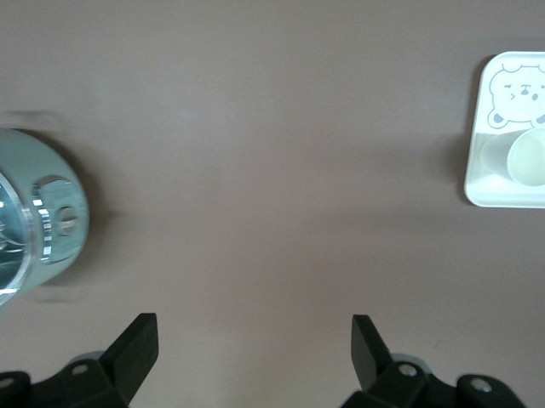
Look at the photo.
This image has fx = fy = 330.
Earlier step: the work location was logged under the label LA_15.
i need the depth for the tray located at (504, 194)
[cm]
It's about 49.6 centimeters away.
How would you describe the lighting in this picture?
The lighting is soft and rather dim, with gentle shadows beside the objects.
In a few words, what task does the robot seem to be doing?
Probably approaching objects to pick up
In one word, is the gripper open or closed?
Open
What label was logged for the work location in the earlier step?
The work location was logged as LA_15.
Identify the one closer to the camera: the point at (312, 21) or the point at (335, 277).
Pretty sure it's the point at (312, 21).
Let me check the distance from the point at (189, 186) to the tray located at (504, 194). [cm]
Approximately 48.4 centimeters.
